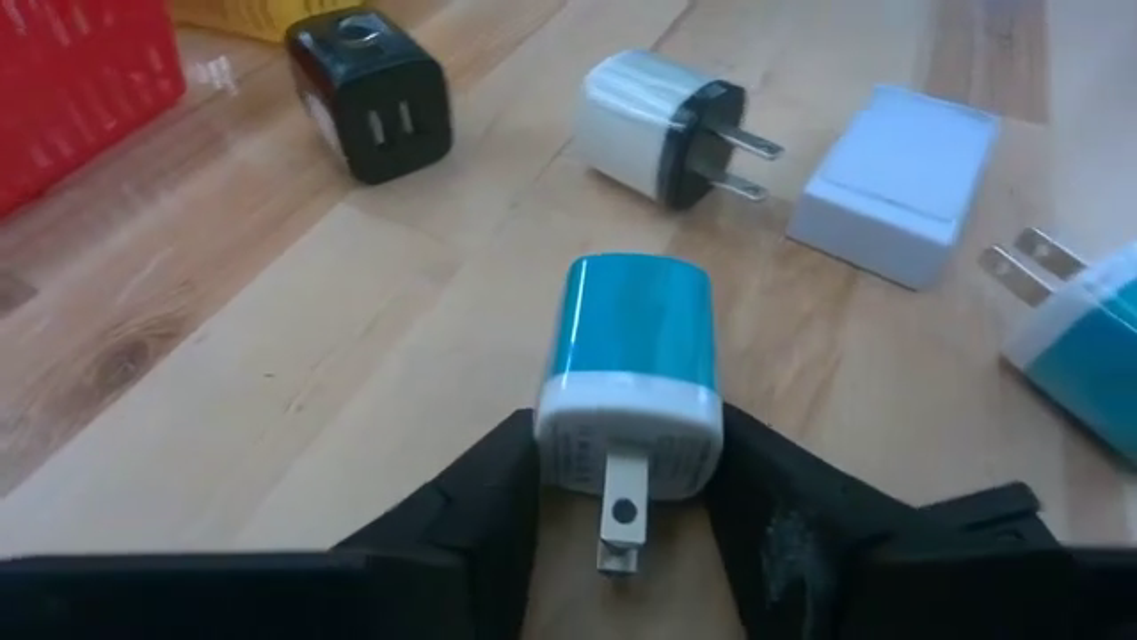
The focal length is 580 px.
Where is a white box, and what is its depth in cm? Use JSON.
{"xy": [896, 160], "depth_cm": 15.6}
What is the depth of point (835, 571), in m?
0.06
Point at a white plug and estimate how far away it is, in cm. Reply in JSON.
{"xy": [649, 130], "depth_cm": 14.7}
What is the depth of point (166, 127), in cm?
18.8
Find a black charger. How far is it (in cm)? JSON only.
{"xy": [370, 93], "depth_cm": 15.1}
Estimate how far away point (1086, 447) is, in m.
0.12
